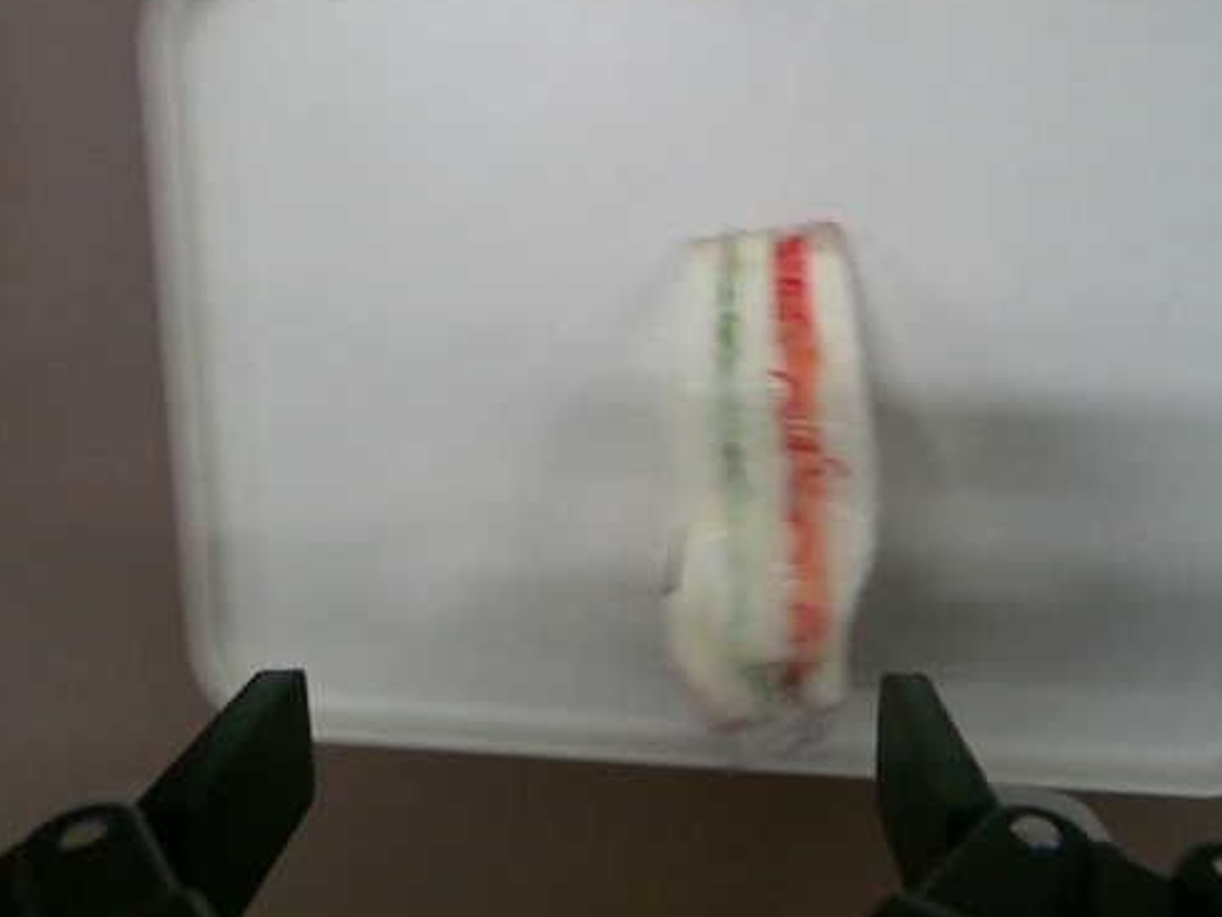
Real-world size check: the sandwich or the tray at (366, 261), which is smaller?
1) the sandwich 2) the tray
1)
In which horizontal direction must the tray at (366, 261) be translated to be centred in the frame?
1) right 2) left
1)
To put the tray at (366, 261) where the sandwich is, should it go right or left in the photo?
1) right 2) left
1)
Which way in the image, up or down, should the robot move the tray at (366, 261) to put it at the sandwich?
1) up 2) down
2)
